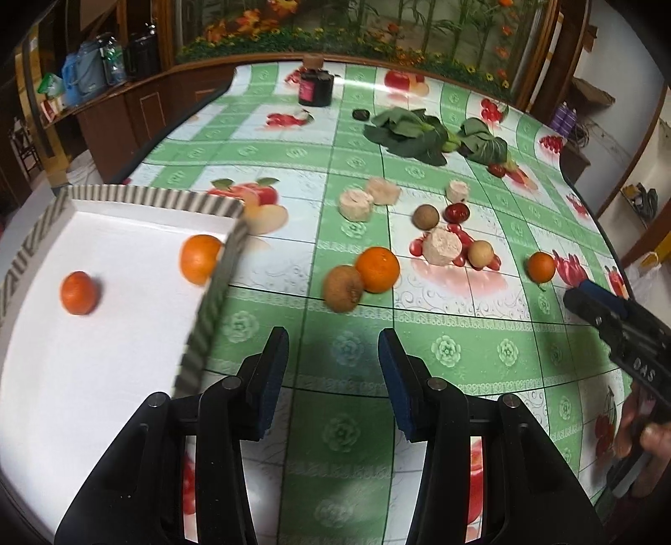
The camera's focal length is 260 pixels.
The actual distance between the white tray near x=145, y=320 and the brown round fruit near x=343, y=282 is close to 13.3 cm.
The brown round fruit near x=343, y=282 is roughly 2.5 cm across.
